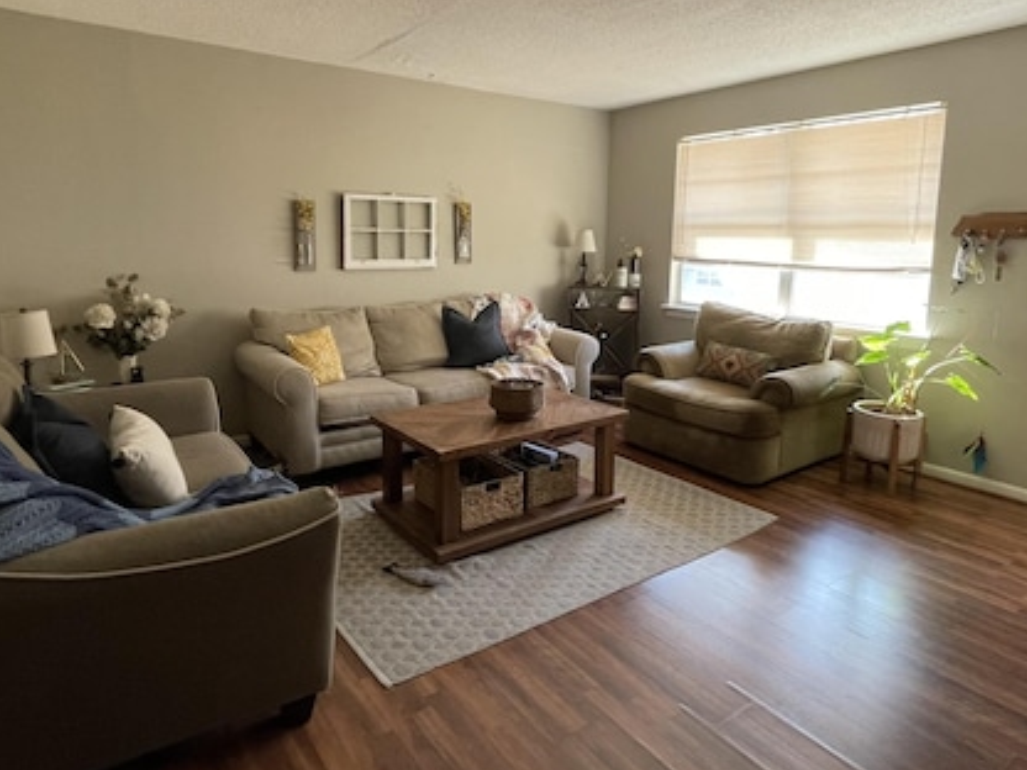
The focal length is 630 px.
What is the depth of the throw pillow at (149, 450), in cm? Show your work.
Edges: (120, 405), (163, 507)
True size ≈ 32.6 cm
Size in the image = √((163 − 120)² + (507 − 405)²) = 111 px
Distance = focal length × true size / size in the image = 630 × 32.6 / 111 = 185.0 cm
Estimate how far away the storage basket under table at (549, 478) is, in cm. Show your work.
Edges: (509, 459), (579, 459)
True size ≈ 32.8 cm
Size in the image = 579 − 509 = 70 px
Distance = focal length × true size / size in the image = 630 × 32.8 / 70 = 295.2 cm
